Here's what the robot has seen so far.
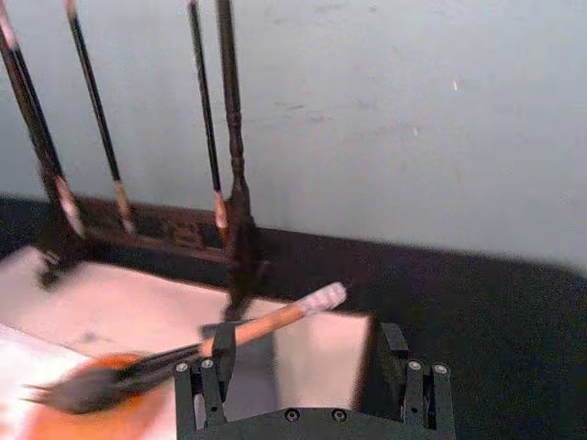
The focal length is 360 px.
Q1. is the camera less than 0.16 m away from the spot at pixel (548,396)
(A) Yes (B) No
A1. B

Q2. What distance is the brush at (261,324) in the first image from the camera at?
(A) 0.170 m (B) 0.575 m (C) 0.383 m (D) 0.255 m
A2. D

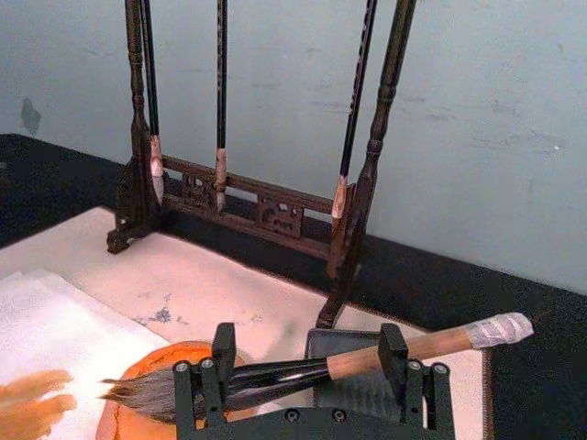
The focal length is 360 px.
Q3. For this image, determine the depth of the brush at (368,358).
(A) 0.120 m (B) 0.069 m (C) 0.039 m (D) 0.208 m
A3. D

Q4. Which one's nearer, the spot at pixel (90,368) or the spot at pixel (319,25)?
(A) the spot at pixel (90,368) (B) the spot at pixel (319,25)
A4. A

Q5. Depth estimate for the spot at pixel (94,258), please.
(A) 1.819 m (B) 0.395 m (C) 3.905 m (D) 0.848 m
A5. B

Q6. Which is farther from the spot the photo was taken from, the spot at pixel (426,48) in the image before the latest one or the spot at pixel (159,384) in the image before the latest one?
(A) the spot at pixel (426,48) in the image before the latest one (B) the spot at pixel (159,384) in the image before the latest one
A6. A

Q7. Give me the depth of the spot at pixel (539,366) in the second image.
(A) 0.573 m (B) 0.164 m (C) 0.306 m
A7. C

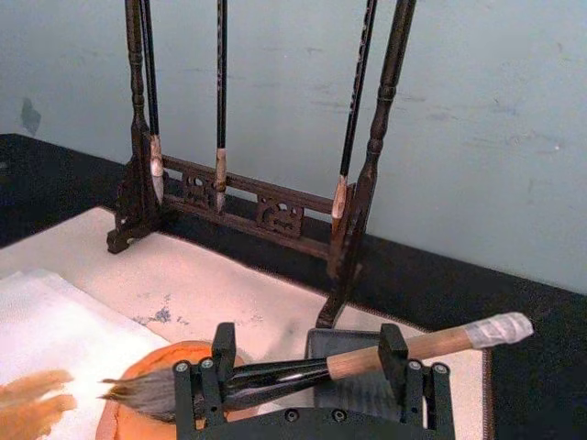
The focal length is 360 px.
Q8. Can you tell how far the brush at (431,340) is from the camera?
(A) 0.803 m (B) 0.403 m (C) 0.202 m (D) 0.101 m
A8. C

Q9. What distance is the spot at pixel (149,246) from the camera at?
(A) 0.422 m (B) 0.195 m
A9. A

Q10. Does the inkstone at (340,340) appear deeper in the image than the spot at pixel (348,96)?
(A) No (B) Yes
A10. A

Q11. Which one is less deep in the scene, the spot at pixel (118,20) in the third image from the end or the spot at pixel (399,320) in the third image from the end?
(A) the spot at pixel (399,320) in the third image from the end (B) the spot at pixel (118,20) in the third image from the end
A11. A

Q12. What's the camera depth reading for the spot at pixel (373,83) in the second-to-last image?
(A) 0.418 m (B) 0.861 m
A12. A

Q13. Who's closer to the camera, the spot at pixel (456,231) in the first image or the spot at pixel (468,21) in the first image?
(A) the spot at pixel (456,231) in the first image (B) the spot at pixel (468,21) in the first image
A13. B

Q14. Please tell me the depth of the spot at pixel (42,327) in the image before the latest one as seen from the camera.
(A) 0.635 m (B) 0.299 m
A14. B

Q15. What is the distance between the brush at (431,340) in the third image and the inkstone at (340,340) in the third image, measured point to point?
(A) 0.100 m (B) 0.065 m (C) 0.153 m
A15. B

